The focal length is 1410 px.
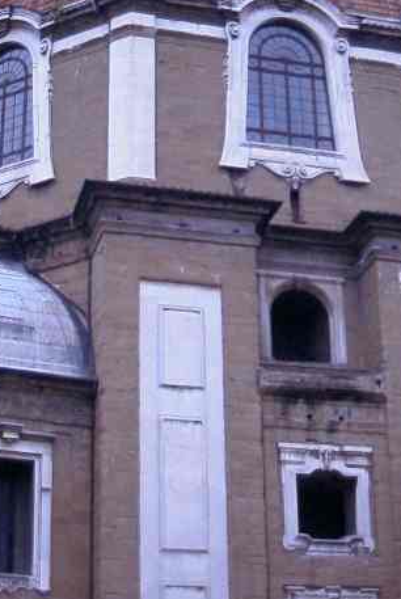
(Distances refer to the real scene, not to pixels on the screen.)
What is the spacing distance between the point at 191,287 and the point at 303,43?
7.62 m

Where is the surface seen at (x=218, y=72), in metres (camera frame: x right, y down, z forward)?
(0.38, -4.92, 30.54)

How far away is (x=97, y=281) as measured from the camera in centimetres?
2724

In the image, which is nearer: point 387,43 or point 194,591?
point 194,591

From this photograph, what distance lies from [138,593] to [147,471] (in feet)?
7.31

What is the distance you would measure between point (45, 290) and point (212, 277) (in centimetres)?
333

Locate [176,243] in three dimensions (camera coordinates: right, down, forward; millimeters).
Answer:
(-473, -1101, 27534)

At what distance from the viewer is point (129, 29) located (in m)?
30.2

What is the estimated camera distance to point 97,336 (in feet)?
87.7

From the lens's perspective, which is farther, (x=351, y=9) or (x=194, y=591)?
(x=351, y=9)

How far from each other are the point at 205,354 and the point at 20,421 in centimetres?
375

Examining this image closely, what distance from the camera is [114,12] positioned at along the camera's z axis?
30.6m

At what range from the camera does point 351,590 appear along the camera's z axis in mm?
25735

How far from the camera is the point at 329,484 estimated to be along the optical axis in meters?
27.2

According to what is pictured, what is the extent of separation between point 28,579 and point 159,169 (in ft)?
30.1

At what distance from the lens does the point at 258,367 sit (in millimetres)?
27001

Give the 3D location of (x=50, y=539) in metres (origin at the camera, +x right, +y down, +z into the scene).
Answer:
(-2.64, 4.23, 24.96)

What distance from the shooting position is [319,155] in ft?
99.5

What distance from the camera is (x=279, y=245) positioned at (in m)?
28.9

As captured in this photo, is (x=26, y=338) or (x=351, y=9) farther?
(x=351, y=9)

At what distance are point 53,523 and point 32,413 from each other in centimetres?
204
